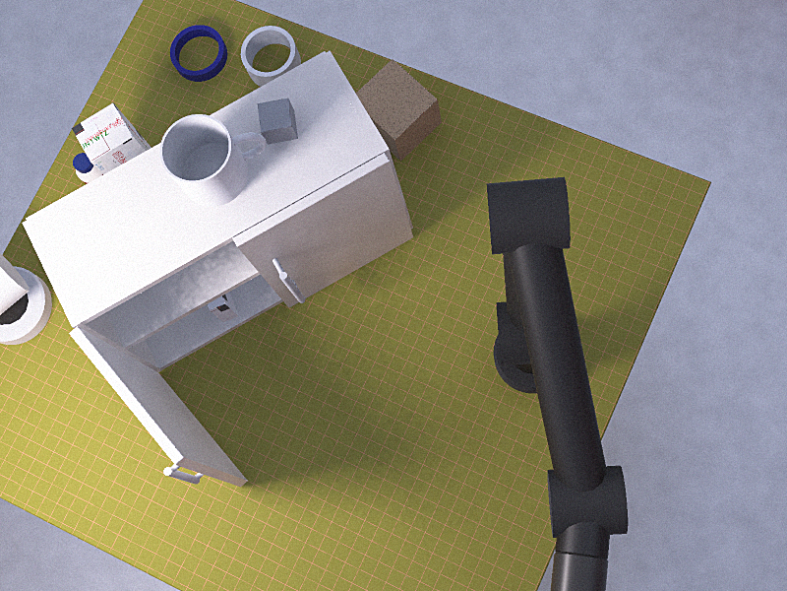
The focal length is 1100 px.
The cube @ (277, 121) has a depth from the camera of 1.4 m.
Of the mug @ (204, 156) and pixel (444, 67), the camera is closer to the mug @ (204, 156).
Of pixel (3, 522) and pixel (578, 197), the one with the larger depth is pixel (3, 522).
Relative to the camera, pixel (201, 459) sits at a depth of 1.5 m.
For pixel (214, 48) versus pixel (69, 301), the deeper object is pixel (214, 48).
